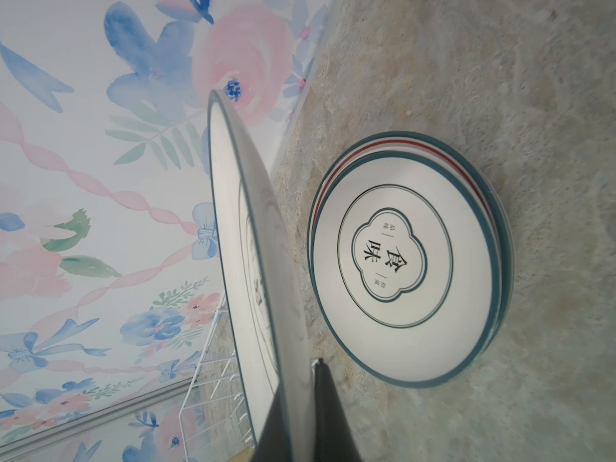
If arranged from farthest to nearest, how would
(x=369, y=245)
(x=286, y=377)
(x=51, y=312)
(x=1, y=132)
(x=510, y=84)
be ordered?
1. (x=51, y=312)
2. (x=1, y=132)
3. (x=369, y=245)
4. (x=510, y=84)
5. (x=286, y=377)

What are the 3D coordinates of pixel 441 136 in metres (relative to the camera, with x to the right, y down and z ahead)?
(0.110, -0.073, 0.215)

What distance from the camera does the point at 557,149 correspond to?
161mm

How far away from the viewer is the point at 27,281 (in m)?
0.398

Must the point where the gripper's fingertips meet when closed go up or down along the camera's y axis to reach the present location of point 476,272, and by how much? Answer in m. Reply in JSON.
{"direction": "up", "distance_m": 0.025}

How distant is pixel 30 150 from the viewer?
29.3 centimetres

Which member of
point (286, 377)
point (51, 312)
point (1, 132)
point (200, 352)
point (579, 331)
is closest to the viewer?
point (286, 377)

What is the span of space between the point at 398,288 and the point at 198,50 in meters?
0.329

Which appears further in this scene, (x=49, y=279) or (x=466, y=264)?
(x=49, y=279)

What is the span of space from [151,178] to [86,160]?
0.075 m

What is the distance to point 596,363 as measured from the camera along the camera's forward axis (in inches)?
5.95

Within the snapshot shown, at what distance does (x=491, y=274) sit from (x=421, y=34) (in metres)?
0.196

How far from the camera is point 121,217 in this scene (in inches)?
15.67

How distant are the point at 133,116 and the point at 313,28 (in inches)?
9.92

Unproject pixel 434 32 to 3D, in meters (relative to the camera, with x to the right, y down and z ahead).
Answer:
(0.105, -0.154, 0.217)

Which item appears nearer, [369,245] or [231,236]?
[231,236]

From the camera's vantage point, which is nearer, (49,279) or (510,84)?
(510,84)

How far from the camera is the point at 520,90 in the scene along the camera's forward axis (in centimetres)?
17.4

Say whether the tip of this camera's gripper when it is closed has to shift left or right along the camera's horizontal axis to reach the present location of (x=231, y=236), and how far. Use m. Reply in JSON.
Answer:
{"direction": "left", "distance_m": 0.049}

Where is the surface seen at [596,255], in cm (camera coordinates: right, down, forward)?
(16.4, 1.3, 15.0)

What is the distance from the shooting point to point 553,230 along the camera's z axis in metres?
0.163

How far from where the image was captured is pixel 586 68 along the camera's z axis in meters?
0.150

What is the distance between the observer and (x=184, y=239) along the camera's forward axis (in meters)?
0.482

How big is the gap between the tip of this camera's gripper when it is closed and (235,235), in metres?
0.100

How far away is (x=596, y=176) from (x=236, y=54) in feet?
1.161

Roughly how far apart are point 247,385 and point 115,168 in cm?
32.9

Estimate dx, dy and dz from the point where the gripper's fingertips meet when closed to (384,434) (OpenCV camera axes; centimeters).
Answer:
(8.2, 14.8, 17.5)
